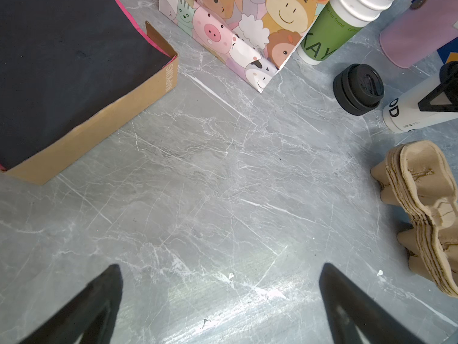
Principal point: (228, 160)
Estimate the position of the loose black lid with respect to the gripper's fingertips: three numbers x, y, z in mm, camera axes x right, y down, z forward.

242, -168, 266

